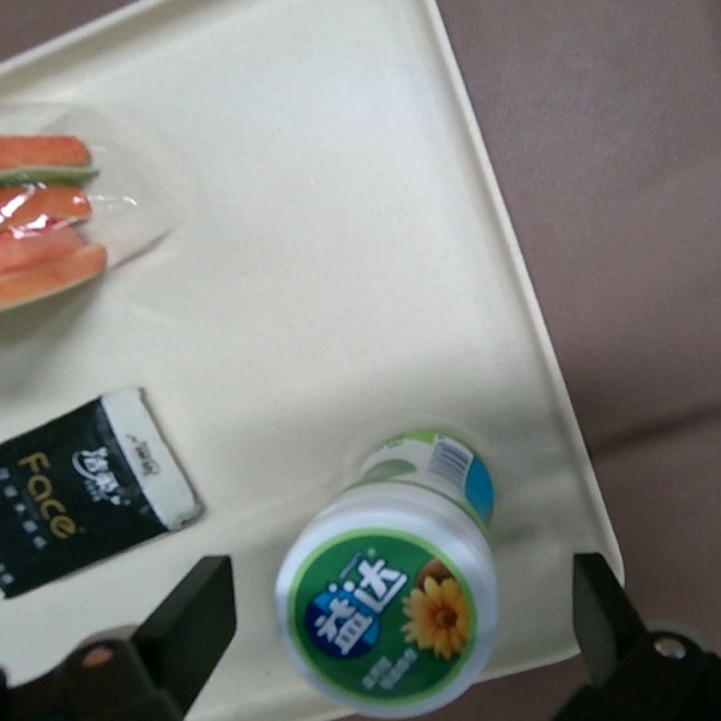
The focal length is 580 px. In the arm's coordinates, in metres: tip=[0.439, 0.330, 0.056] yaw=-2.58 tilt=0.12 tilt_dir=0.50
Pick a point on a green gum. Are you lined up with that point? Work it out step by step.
Green gum: at (395, 603)
Where the gripper would land: (408, 560)
Offset right in the image ~ 0.000 m
Offset up in the image ~ -0.001 m
Image right, in the arm's axes = (cos(yaw), sin(yaw)) = (cos(-2.58), sin(-2.58)) = (-0.846, -0.533)
Image up, in the arm's axes = (-sin(yaw), cos(yaw)) = (0.533, -0.846)
Move = offset right * image right + offset up * image up = 0.000 * (-0.846, -0.533) + (-0.001) * (0.533, -0.846) = (-0.001, 0.001) m
Goal = tip + move = (0.439, 0.330) + (-0.001, 0.001) = (0.438, 0.331) m
Length of the move = sqrt((-0.001)**2 + 0.001**2) = 0.001 m
Lined up (within 0.02 m)? 0.001 < 0.02, so yes
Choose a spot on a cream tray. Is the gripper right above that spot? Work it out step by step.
Cream tray: at (335, 226)
Where the gripper would land: (408, 560)
Offset right in the image ~ -0.036 m
Offset up in the image ~ 0.096 m
Image right, in the arm's axes = (cos(yaw), sin(yaw)) = (cos(-2.58), sin(-2.58)) = (-0.846, -0.533)
Image up, in the arm's axes = (-sin(yaw), cos(yaw)) = (0.533, -0.846)
Move = offset right * image right + offset up * image up = -0.036 * (-0.846, -0.533) + 0.096 * (0.533, -0.846) = (0.082, -0.062) m
Goal = tip + move = (0.439, 0.330) + (0.082, -0.062) = (0.521, 0.268) m
Length of the move = sqrt(0.082**2 + (-0.062)**2) = 0.103 m
Lined up (within 0.02 m)? 0.103 >= 0.02, so no
